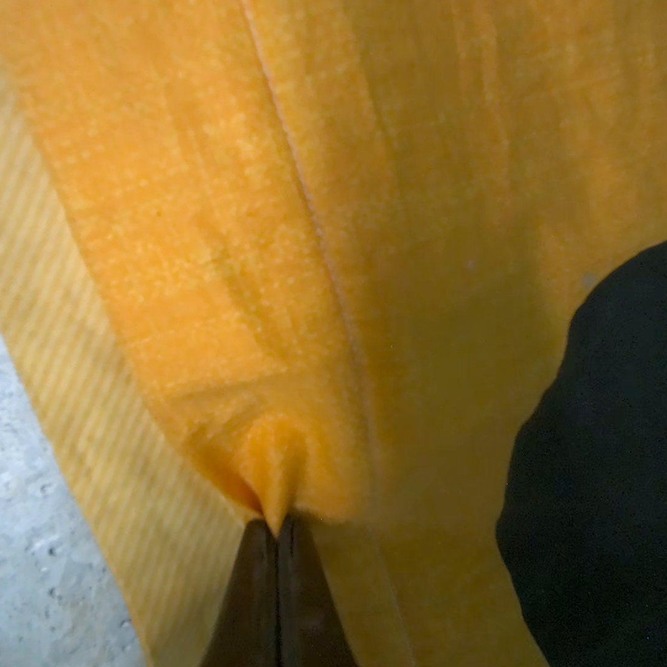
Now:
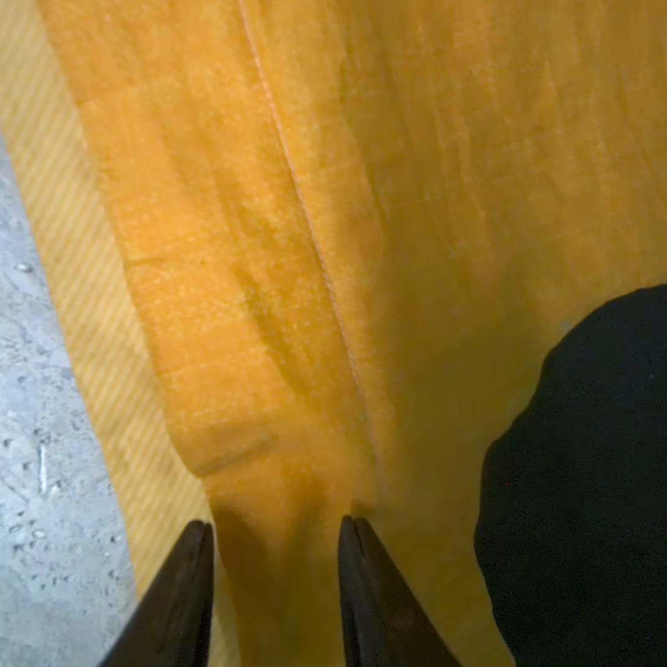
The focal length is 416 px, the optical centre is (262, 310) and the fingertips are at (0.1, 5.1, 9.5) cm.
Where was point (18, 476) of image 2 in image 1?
out of view
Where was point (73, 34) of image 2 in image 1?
out of view
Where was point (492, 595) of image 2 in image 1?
[520, 594]
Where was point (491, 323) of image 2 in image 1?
[508, 278]
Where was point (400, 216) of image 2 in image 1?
[409, 142]
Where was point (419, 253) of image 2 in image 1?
[431, 190]
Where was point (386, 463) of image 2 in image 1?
[384, 441]
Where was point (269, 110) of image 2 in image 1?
out of view
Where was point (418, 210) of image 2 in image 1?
[431, 135]
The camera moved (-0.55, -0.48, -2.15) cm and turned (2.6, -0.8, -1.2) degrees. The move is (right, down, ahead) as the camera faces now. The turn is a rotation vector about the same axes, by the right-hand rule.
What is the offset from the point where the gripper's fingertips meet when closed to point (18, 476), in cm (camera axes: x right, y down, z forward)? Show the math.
In image 1: out of view, so can't triangulate
Depth ≈ 10.1 cm
Right of the camera ≈ -6.0 cm
Down from the camera ≈ 3.8 cm
Offset = (right, down, depth) − fingertips = (-6.0, 3.8, 10.1) − (0.1, 5.1, 9.5) = (-6.1, -1.3, 0.6) cm
Is that point where the fingertips would close? no
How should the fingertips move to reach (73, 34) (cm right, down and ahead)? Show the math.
In image 1: out of view, so can't triangulate
Depth ≈ 8.7 cm
Right of the camera ≈ -4.0 cm
Down from the camera ≈ -5.4 cm
Offset = (right, down, depth) − fingertips = (-4.0, -5.4, 8.7) − (0.1, 5.1, 9.5) = (-4.1, -10.5, -0.8) cm
Is that point where the fingertips would close? no
